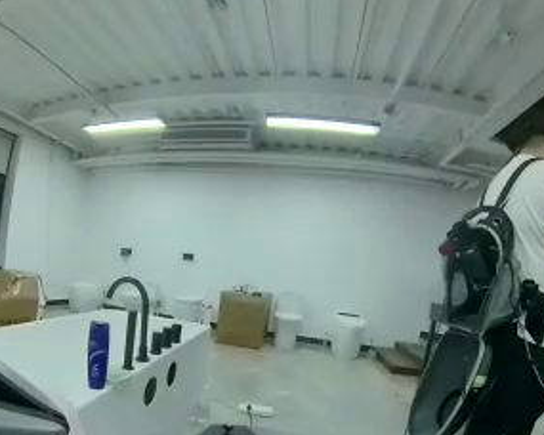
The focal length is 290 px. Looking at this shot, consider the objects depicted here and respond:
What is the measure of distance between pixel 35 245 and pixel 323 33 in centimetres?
447.9

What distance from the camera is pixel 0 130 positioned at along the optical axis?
3.037 metres

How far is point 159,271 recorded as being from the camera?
4.168 m

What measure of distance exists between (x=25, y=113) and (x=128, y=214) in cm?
215.8

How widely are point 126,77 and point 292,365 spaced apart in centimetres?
357.0

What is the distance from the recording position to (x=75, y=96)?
3104 mm

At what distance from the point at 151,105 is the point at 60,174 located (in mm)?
2065

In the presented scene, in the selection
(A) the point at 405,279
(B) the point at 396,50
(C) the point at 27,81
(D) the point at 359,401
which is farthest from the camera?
(A) the point at 405,279

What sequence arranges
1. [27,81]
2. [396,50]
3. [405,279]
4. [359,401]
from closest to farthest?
[359,401], [396,50], [27,81], [405,279]

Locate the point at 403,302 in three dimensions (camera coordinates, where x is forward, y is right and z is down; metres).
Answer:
(3.761, 1.857, 1.101)

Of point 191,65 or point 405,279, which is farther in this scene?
point 405,279

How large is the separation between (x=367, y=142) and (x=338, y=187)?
2.384ft

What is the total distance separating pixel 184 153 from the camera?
13.272ft

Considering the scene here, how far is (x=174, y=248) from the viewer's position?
421.7 centimetres

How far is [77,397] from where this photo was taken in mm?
499

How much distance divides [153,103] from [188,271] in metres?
2.348

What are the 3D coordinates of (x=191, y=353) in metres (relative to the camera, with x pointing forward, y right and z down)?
(1.268, -0.392, 0.665)

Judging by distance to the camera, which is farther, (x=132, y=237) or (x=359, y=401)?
(x=132, y=237)

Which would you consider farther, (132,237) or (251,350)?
(132,237)

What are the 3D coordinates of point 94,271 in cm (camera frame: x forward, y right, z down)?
(426.7, -300.3, 81.2)

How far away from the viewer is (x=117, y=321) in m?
1.543

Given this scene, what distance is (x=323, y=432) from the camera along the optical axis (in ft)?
4.695

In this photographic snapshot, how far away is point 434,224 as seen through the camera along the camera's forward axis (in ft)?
12.926
